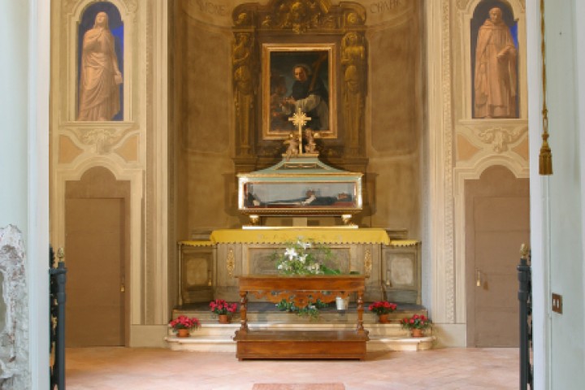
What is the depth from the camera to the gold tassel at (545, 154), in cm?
439.1
